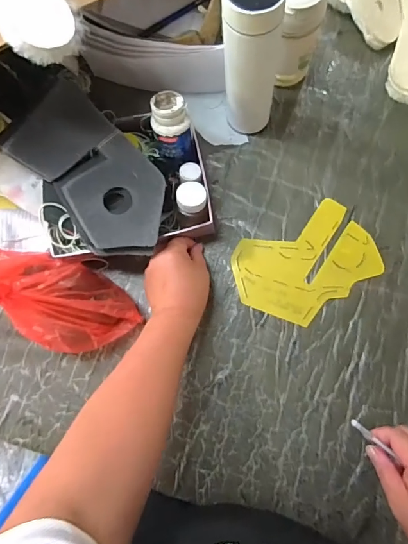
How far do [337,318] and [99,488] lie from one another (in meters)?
0.328

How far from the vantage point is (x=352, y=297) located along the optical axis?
0.508 metres

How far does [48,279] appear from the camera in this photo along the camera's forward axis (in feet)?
1.560

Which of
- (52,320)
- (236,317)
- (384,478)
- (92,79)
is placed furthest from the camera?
(92,79)

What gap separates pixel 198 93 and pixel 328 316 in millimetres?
376

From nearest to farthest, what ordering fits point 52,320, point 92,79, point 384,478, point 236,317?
point 384,478 → point 52,320 → point 236,317 → point 92,79

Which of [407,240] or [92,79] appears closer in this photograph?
[407,240]

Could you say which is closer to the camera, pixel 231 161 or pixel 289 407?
pixel 289 407

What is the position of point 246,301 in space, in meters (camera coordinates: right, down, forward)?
(0.059, 0.037, 0.522)

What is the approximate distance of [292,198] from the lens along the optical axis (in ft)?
1.758

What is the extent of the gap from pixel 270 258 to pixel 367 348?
6.75 inches

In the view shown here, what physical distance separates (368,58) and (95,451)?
2.044ft

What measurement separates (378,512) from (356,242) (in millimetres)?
323

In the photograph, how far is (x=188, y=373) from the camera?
51.4 cm

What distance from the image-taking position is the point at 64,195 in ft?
1.491

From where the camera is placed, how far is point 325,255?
51.9 cm

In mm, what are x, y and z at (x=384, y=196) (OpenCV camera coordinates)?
(258, -108, 520)

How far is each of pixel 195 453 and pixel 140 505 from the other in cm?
14.8

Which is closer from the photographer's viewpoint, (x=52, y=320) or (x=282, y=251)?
(x=52, y=320)

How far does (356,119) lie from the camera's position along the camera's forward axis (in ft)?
1.787

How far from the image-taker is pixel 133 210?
46.2 centimetres

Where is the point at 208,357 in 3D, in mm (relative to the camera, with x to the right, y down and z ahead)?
(8, 107, 516)

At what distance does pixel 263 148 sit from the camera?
1.806ft
